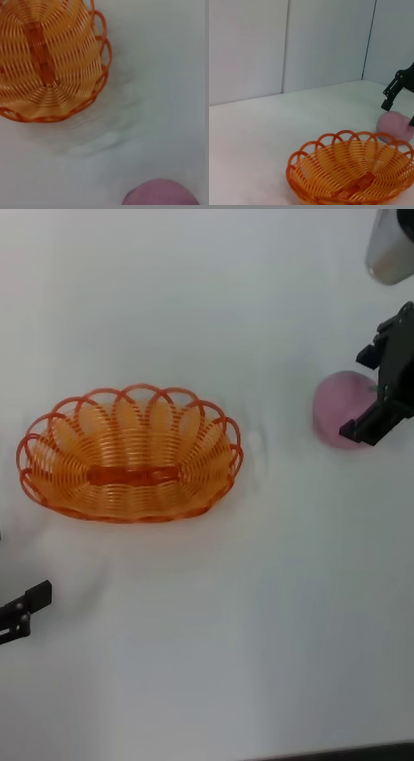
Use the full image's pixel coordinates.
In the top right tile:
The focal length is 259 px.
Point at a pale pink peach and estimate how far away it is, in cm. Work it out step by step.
Pixel: (392, 125)
Opposite edges: (378, 119), (413, 131)
Size in pixels = √((413 − 378)² + (131 − 119)²) = 37 px
Real size ≈ 6.4 cm
Distance = focal length × real size ÷ size in pixels = 259 × 6.4 ÷ 37 = 44.8 cm
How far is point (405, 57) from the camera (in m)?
0.89
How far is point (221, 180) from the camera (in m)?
0.30
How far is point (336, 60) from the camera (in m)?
0.78
